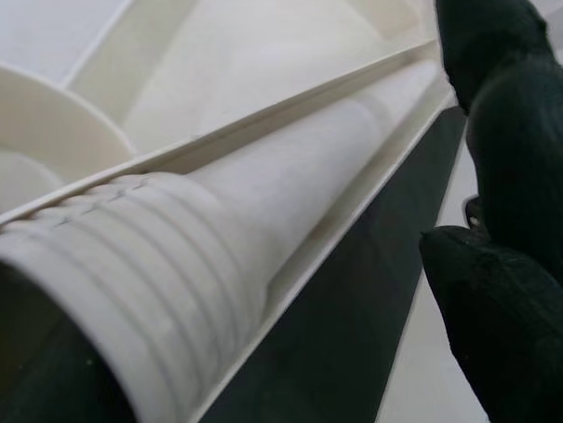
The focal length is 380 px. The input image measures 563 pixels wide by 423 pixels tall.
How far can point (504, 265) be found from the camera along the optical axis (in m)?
0.065

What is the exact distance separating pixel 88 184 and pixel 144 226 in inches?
0.80

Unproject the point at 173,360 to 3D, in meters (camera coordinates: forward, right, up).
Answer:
(0.075, -0.022, -0.030)

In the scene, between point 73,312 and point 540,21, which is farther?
point 540,21

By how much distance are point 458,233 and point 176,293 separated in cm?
6.4

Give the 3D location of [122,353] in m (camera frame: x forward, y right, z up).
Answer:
(0.070, -0.030, -0.027)

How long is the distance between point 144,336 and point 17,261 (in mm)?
28

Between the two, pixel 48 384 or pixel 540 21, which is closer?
pixel 48 384

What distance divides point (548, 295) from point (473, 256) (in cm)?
1.4

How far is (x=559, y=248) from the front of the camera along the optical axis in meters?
0.064

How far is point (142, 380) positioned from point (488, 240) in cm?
7.1

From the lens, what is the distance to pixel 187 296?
7.6cm

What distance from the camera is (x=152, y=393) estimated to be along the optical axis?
0.230ft

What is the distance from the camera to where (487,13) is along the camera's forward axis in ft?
0.255

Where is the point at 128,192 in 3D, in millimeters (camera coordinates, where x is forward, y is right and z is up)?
(69, -28, 3)

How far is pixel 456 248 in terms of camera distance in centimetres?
7.8

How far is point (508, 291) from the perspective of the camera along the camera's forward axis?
0.212 ft

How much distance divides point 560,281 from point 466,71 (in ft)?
0.146

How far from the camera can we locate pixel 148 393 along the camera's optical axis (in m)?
0.070

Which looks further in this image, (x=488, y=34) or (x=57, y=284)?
(x=488, y=34)

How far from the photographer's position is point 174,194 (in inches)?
2.79
